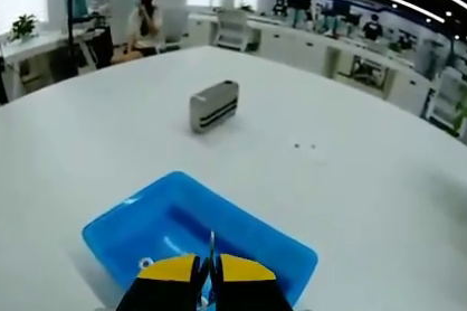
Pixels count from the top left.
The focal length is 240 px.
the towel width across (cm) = not found
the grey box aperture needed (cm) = 6.4
